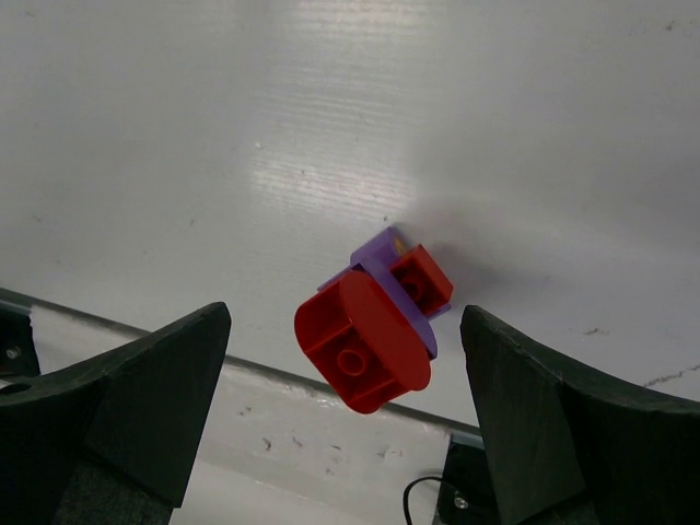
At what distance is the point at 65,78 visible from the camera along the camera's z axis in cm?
30.2

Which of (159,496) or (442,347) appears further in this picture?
(442,347)

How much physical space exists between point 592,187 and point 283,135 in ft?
0.579

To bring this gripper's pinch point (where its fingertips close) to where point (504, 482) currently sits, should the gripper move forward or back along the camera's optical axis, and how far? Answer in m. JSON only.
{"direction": "back", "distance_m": 0.044}

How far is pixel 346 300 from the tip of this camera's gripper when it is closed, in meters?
0.031

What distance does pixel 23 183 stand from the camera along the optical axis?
0.355 m

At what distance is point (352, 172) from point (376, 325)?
4.27 inches

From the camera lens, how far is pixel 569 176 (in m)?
0.220

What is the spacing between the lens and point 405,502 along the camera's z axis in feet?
1.105

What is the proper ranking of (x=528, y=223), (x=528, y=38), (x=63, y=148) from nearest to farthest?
(x=528, y=38)
(x=528, y=223)
(x=63, y=148)

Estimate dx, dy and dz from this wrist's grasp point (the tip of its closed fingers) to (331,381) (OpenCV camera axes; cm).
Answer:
(-0.6, 3.5, 4.3)

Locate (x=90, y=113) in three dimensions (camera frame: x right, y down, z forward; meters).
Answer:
(-0.193, -0.106, 0.306)

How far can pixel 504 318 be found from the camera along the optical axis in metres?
0.260

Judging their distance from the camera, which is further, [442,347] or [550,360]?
[442,347]

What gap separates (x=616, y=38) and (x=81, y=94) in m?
0.334

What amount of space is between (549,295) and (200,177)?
0.237m

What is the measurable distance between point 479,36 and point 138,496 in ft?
0.749

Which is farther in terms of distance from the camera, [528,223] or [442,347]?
[442,347]

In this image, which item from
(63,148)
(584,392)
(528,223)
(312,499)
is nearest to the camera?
(584,392)

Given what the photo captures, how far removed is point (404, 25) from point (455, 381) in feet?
0.710

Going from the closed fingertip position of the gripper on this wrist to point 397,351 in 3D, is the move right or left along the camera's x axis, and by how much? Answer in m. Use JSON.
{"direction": "right", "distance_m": 0.022}

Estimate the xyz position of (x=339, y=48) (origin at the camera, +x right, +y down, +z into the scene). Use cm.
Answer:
(-1.0, -11.7, 23.5)

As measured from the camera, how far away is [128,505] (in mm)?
89

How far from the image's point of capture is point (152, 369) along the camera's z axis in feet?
0.319

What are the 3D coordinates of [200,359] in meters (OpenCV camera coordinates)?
(-0.046, 0.029, 0.126)

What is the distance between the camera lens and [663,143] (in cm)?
20.2

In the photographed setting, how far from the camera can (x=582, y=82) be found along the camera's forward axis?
0.669 ft
